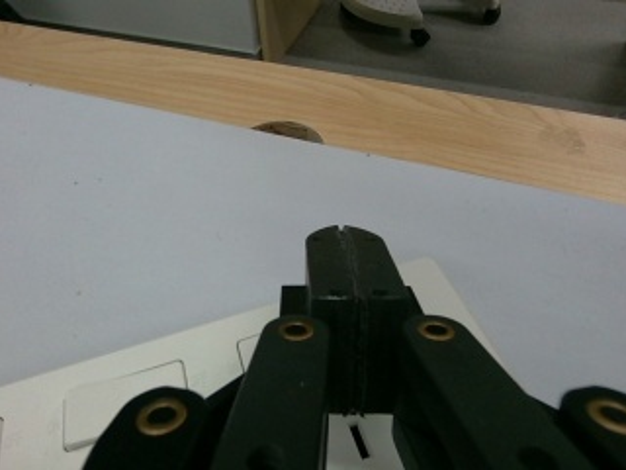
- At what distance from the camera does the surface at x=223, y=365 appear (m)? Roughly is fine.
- 0.11 m
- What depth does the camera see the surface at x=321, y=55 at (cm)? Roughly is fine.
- 151 cm
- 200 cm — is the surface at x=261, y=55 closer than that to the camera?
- Yes
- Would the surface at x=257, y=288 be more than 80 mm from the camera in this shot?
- Yes
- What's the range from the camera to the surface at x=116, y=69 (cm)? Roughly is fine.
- 29 cm
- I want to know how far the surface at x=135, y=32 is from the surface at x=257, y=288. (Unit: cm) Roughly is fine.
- 156 cm
